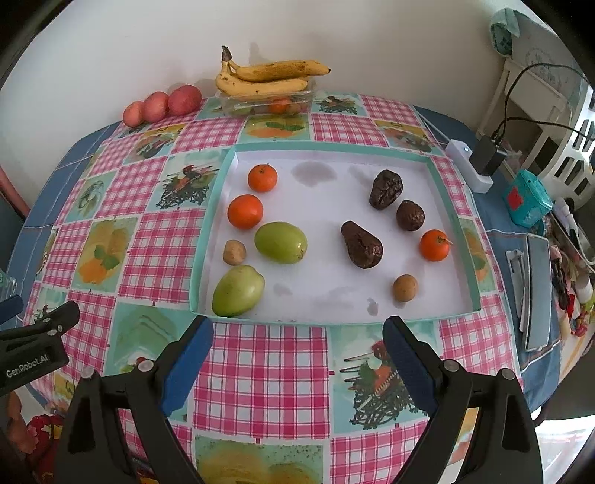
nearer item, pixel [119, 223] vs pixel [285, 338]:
pixel [285, 338]
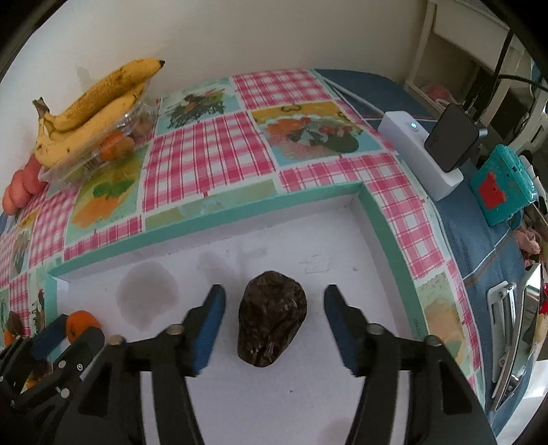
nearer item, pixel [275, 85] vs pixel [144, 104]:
pixel [144, 104]
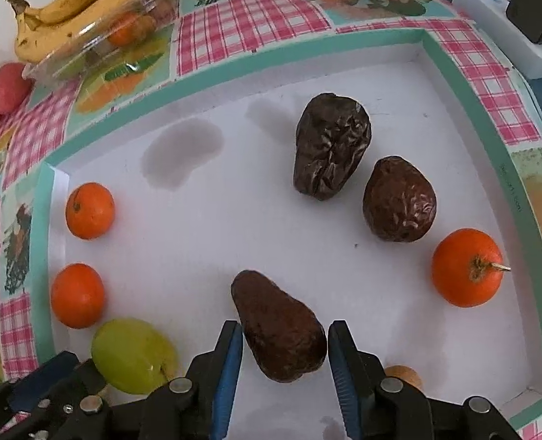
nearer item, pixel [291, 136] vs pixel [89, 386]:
pixel [89, 386]
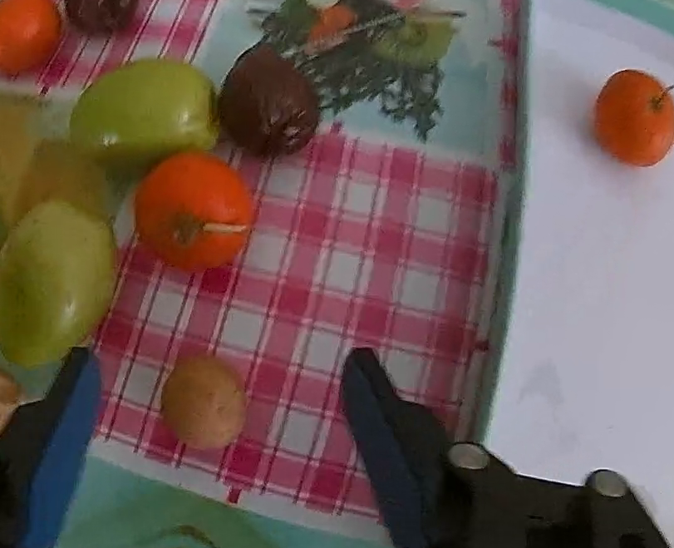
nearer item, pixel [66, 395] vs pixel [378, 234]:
pixel [66, 395]
